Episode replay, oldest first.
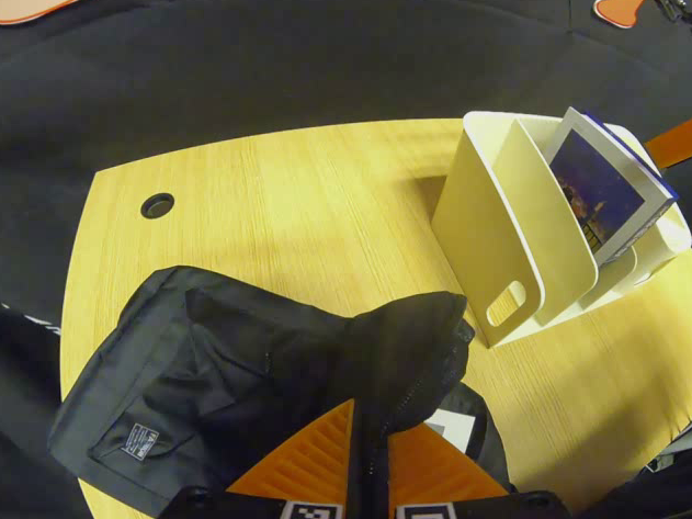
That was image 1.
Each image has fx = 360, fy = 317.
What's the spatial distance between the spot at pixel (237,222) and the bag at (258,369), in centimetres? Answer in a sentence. The actual distance between the spot at pixel (237,222) and the bag at (258,369) is close to 27.1 cm.
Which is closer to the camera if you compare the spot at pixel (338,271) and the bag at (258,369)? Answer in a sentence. Between the spot at pixel (338,271) and the bag at (258,369), the one that comes first in depth is the bag at (258,369).
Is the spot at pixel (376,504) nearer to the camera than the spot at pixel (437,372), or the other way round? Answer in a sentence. Looking at the spot at pixel (437,372) and the spot at pixel (376,504), the camera sits closer to the spot at pixel (376,504).
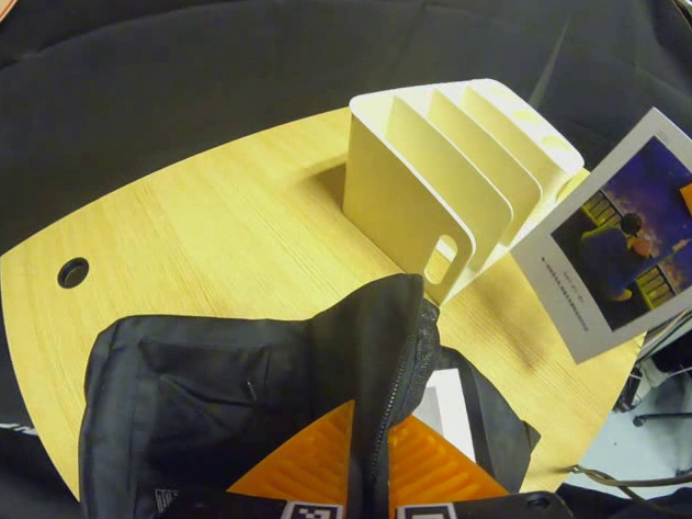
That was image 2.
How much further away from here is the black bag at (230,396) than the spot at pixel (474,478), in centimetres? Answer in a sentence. The distance from the camera to the black bag at (230,396) exceeds that to the spot at pixel (474,478) by 21.7 cm.
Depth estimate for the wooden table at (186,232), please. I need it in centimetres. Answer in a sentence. The depth of the wooden table at (186,232) is 47.3 cm.
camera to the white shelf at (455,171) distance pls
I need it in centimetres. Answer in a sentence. The estimated depth of the white shelf at (455,171) from the camera is 41.5 cm.
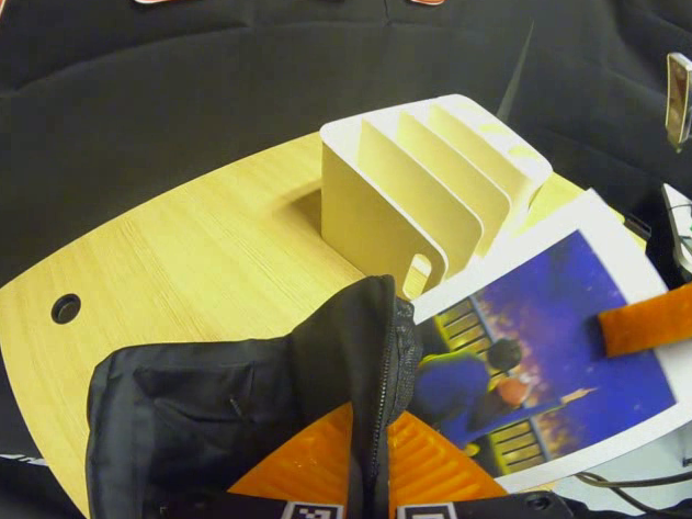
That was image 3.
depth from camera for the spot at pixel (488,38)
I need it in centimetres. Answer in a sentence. The estimated depth of the spot at pixel (488,38) from the camera is 79.4 cm.
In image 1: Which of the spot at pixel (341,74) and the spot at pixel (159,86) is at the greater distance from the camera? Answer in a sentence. Of the two, the spot at pixel (341,74) and the spot at pixel (159,86), the farther is the spot at pixel (341,74).
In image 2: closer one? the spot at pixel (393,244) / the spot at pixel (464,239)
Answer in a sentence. Between the spot at pixel (393,244) and the spot at pixel (464,239), the one closer to the camera is the spot at pixel (464,239).
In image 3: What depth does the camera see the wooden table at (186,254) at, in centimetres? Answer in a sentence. The z-distance from the camera to the wooden table at (186,254) is 49.5 cm.
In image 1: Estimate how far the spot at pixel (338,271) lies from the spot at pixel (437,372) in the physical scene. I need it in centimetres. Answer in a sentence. The distance from the spot at pixel (437,372) to the spot at pixel (338,271) is 33.6 cm.
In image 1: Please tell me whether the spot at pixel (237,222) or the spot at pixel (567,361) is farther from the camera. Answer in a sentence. Given the spot at pixel (237,222) and the spot at pixel (567,361), the farther one from the lens is the spot at pixel (237,222).
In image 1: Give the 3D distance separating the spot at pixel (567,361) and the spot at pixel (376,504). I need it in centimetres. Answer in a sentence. Going straight from the spot at pixel (567,361) to the spot at pixel (376,504) covers 44.2 cm.
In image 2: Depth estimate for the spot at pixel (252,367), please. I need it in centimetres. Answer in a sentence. Along the camera's viewing axis, the spot at pixel (252,367) is 30.9 cm out.
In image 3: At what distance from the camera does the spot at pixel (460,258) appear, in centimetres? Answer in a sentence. The camera is separated from the spot at pixel (460,258) by 46.4 cm.
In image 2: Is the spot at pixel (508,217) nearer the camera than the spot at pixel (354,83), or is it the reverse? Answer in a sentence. Of the spot at pixel (508,217) and the spot at pixel (354,83), the lower depth value goes to the spot at pixel (508,217).
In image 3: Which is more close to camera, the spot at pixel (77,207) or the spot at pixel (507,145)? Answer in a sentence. Of the spot at pixel (77,207) and the spot at pixel (507,145), nearest the camera position is the spot at pixel (77,207).
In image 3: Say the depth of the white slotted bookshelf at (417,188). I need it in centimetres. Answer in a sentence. The distance from the camera to the white slotted bookshelf at (417,188) comes out to 45.5 cm.
